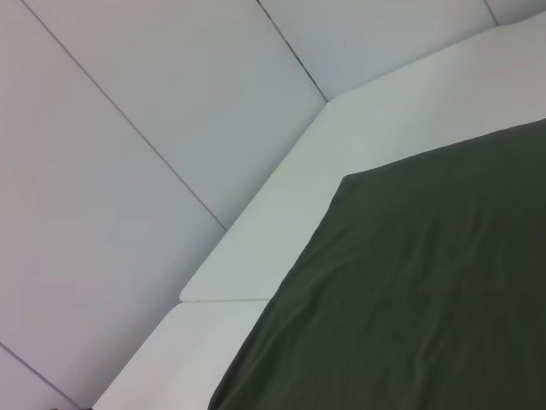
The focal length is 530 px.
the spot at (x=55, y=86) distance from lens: 33.2in
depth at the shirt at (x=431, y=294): 19.3in
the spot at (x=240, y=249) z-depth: 33.9in
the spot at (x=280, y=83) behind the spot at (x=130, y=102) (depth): 7.1in
